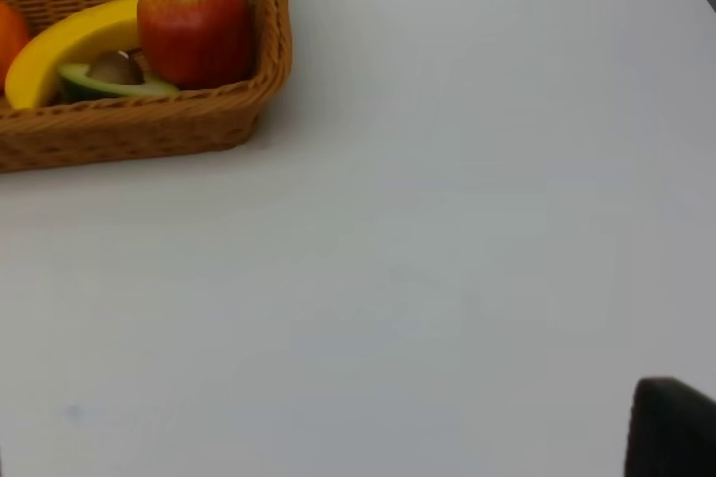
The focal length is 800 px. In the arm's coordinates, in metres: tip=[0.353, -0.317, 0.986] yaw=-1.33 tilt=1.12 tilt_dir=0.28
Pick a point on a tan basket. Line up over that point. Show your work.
Tan basket: at (67, 128)
Going straight down, the gripper lands: below the picture
Offset right in the picture ≈ -0.157 m
Offset up in the picture ≈ 0.306 m
Picture right, in the arm's axes = (cos(yaw), sin(yaw)) = (cos(-1.33), sin(-1.33)) = (0.238, -0.971)
Picture up, in the arm's axes = (-sin(yaw), cos(yaw)) = (0.971, 0.238)
Move = offset right * picture right + offset up * picture up = -0.157 * (0.238, -0.971) + 0.306 * (0.971, 0.238) = (0.260, 0.225) m
Goal = tip + move = (0.353, -0.317) + (0.260, 0.225) = (0.613, -0.092) m
Distance to move = sqrt(0.260^2 + 0.225^2) = 0.344 m
Lined up before moving (within 0.02 m)? 0.344 >= 0.02, so no
